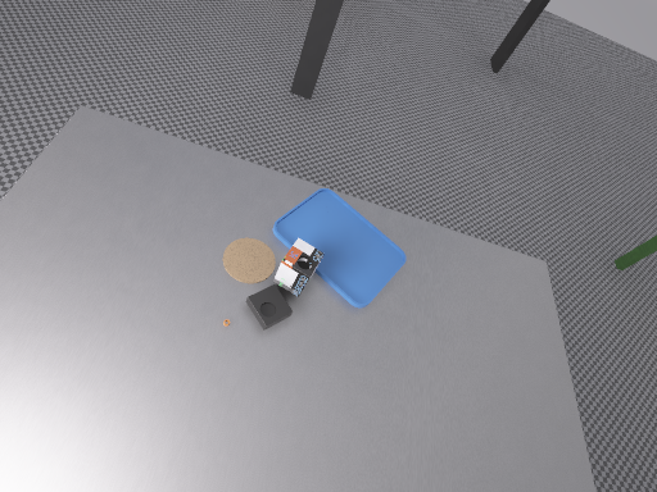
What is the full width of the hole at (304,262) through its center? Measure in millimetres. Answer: 28
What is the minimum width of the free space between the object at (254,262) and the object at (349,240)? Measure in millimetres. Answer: 31
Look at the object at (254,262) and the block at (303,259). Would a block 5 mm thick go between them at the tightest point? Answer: Yes
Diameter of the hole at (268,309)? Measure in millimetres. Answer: 28
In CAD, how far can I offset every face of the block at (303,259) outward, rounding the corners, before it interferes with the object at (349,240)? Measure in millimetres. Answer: 8
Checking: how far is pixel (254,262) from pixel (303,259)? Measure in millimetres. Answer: 101
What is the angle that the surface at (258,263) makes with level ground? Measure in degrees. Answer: 0
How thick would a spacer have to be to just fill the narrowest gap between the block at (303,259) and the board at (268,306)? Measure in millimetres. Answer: 14
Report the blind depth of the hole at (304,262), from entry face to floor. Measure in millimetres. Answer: 16
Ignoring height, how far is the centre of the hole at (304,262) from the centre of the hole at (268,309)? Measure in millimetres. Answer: 85
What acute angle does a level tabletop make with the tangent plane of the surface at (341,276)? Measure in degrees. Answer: 1
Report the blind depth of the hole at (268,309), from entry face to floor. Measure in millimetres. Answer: 7
